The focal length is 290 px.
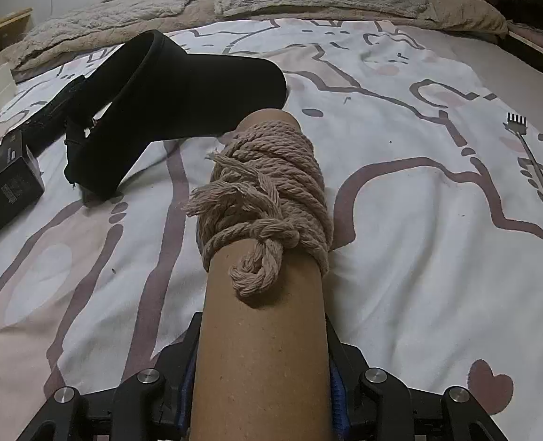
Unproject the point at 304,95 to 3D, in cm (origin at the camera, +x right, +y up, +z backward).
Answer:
(3.5, 13.2, -28.5)

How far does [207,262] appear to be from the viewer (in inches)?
4.22

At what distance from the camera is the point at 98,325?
115mm

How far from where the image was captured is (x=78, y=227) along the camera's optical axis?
167 millimetres

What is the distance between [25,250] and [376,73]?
1.409ft

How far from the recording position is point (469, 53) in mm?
504

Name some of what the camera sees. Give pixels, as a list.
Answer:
- rope-wrapped brown cardboard tube [259,347]

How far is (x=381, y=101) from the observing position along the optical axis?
273 mm

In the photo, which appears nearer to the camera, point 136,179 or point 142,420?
point 142,420

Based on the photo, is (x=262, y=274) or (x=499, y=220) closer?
(x=262, y=274)

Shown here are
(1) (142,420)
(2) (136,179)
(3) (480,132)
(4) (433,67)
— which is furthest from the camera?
(4) (433,67)

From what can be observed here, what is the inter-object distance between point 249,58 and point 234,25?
1.428ft

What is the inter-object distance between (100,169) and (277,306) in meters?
0.16

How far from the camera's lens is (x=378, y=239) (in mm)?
143

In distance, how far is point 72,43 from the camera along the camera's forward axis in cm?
63.8

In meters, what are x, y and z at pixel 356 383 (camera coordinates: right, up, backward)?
(0.025, -0.046, -0.072)

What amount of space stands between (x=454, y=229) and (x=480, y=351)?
0.236 ft

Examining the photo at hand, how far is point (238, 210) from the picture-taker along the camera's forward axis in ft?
0.34
